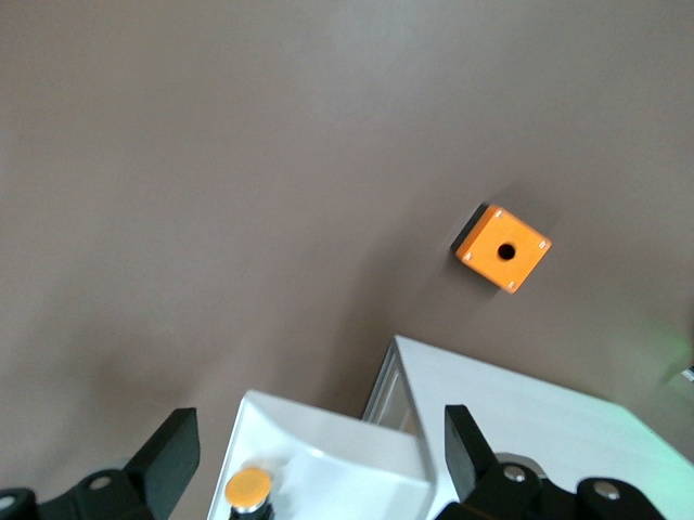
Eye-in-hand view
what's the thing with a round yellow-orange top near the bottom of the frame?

possibly a capped vial or knob

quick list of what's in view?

An orange block with a dark hole, white box-like parts, a round orange-topped item and black gripper fingers on a grey-brown surface.

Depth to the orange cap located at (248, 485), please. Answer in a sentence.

It's about 353 millimetres away.

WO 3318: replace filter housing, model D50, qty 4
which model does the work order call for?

The work order calls for model D50.

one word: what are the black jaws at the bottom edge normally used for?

Gripping

